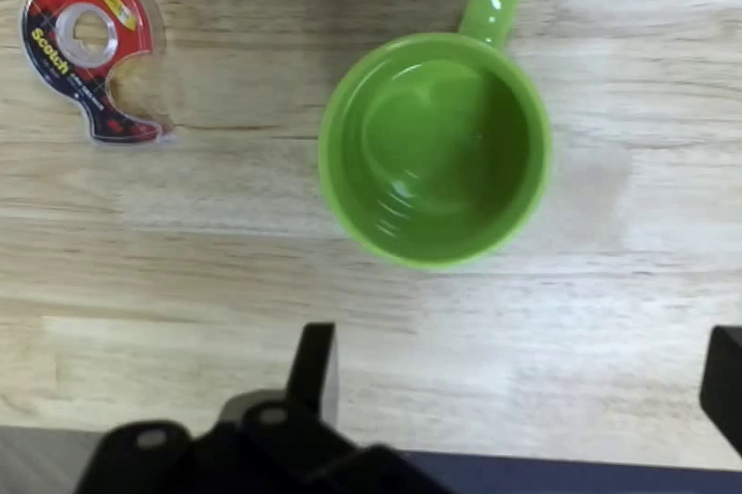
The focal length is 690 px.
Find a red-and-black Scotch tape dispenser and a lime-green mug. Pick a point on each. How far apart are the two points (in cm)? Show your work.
Red-and-black Scotch tape dispenser: at (88, 82), depth ≈ 33.1 cm
Lime-green mug: at (435, 153), depth ≈ 33.0 cm
Difference across the image ≈ 17.1 cm
Depth difference = 33.1 - 33.0 = 0.1 cm
Distance = √(difference across the image² + depth difference²) = √(17.1² + 0.1²) = 17.1 cm
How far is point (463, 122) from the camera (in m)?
0.323
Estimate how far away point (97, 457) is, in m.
0.104
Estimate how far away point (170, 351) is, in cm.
38.2
